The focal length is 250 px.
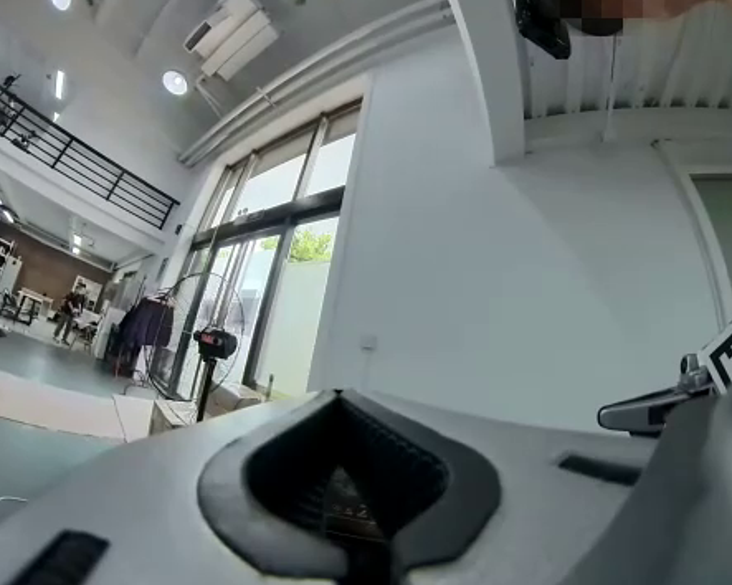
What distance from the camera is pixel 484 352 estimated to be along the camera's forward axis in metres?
1.174

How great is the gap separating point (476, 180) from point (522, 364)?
109.5 centimetres

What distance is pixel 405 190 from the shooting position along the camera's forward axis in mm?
1683

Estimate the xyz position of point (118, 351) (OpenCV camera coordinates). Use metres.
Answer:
(-3.727, 1.016, 2.742)

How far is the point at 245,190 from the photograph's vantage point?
3568 mm

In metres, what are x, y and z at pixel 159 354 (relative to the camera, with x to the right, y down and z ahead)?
(-3.139, 1.044, 3.088)

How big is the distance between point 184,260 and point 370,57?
4.320m

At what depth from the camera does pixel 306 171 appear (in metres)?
2.792

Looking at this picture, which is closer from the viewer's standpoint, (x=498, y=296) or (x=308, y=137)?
(x=498, y=296)

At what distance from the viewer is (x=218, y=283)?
2.904 m

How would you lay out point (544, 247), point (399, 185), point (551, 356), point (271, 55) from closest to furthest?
point (551, 356) < point (544, 247) < point (399, 185) < point (271, 55)

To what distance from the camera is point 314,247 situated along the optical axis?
94.26 inches

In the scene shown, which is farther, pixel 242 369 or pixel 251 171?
pixel 251 171

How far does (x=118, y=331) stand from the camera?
287.4 cm

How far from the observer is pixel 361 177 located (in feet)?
6.355

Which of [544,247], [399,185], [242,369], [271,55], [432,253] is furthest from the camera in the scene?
[271,55]

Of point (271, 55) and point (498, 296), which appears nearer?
point (498, 296)

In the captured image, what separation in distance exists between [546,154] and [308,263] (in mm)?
2095

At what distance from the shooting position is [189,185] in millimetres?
4198

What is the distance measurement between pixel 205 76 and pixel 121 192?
2.640 metres

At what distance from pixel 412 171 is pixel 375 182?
0.296 m

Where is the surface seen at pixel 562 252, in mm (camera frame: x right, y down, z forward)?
(1008, -183, 1120)

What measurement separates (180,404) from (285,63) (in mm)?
4721
